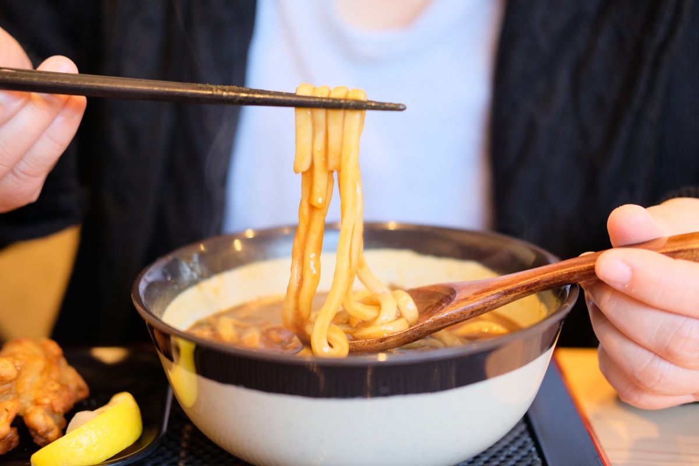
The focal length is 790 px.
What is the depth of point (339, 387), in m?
0.299
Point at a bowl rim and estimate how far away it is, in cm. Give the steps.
Location: (366, 357)
Edge pixels: (131, 298), (572, 305)
Apparent size = √((572 − 131)² + (305 − 298)²) = 441 px
Real size ≈ 17.1 cm
Distance = focal length × real size ÷ apparent size = 790 × 17.1 ÷ 441 = 30.6 cm
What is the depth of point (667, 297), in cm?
33.6
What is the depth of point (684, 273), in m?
0.333
